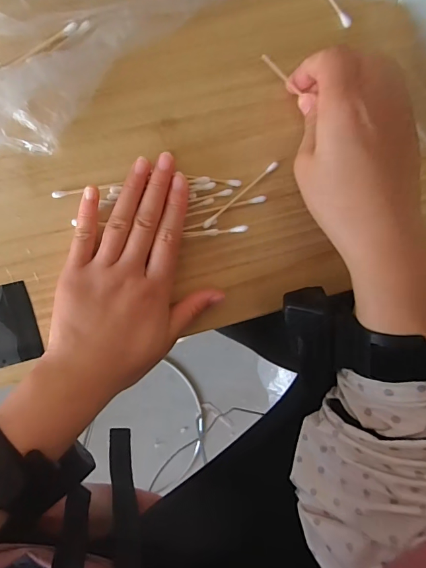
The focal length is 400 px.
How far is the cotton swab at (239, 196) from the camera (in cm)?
28.8
